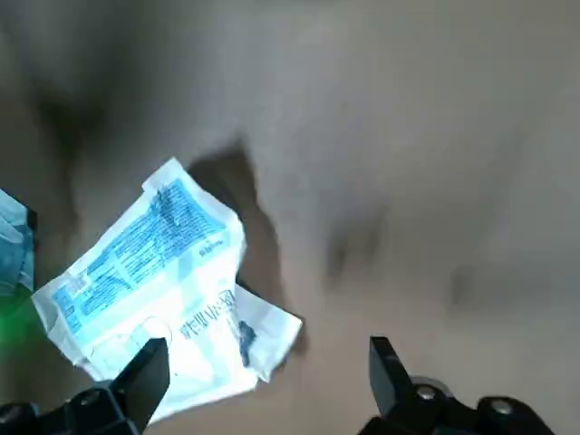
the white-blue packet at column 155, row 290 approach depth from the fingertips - 0.067m
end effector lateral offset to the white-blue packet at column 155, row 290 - 0.078m left
